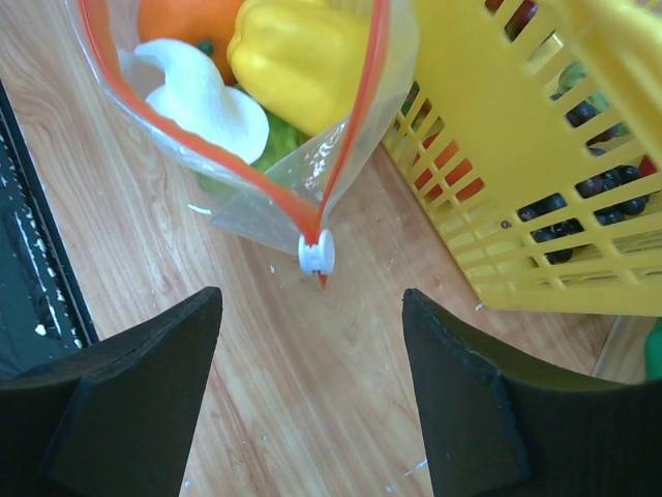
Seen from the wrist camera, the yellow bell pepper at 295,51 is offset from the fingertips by 0.011 meters to the left.
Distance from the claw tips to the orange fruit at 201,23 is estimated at 0.176 meters.
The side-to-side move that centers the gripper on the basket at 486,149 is 0.098 meters to the right.
